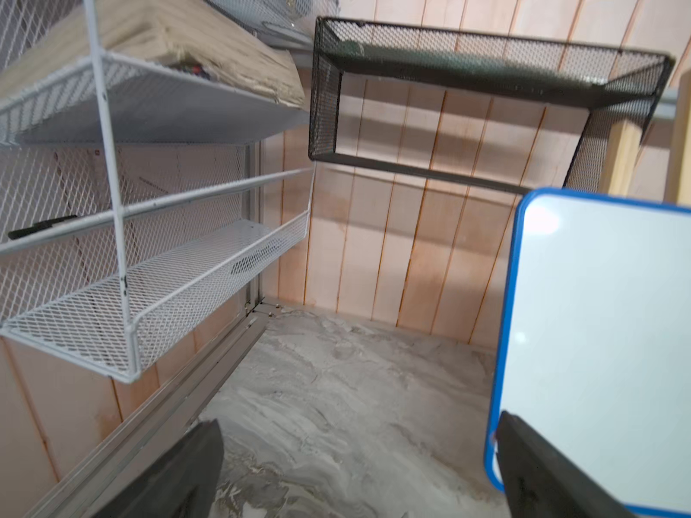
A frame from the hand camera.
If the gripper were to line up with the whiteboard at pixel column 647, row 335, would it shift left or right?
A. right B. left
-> A. right
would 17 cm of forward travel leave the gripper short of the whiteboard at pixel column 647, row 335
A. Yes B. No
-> B. No
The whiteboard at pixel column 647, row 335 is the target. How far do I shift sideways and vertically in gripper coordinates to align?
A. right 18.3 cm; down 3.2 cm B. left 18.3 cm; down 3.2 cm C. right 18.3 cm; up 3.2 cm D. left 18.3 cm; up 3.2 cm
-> A. right 18.3 cm; down 3.2 cm
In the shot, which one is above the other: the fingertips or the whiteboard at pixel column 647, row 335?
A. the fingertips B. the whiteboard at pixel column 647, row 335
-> B. the whiteboard at pixel column 647, row 335
